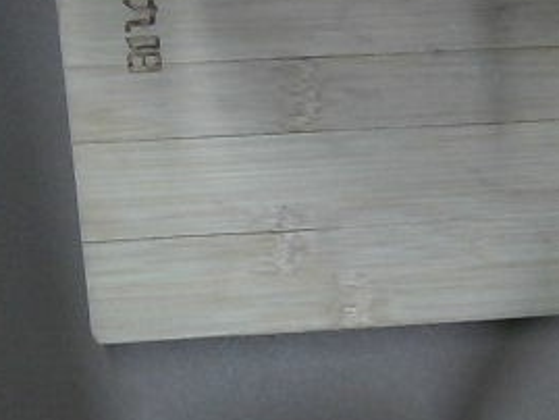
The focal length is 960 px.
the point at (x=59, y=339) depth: 0.321 meters
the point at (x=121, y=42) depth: 0.289 meters
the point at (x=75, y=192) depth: 0.312 meters
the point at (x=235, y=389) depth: 0.325 meters
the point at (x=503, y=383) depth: 0.325 meters
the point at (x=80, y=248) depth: 0.316 meters
